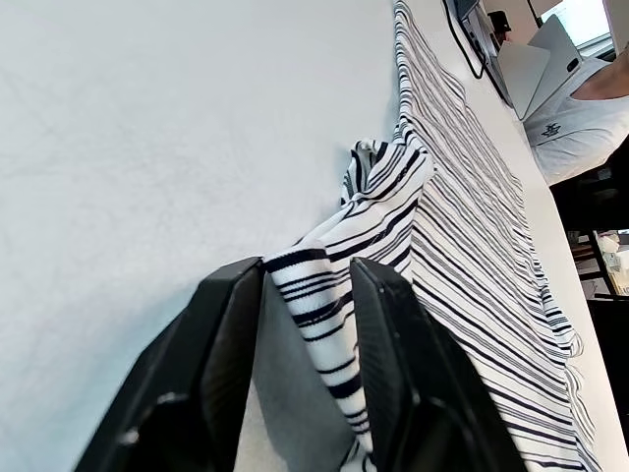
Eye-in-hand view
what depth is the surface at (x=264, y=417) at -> 9.2 cm.
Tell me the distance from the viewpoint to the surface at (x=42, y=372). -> 6.4 cm.
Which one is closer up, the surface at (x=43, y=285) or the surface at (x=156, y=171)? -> The surface at (x=43, y=285).
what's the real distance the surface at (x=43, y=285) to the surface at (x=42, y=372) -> 1.9 cm.
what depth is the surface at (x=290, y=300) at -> 10.2 cm.
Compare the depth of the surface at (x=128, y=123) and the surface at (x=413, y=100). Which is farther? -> The surface at (x=413, y=100).
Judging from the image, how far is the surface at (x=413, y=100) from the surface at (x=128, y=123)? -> 22.0 cm.
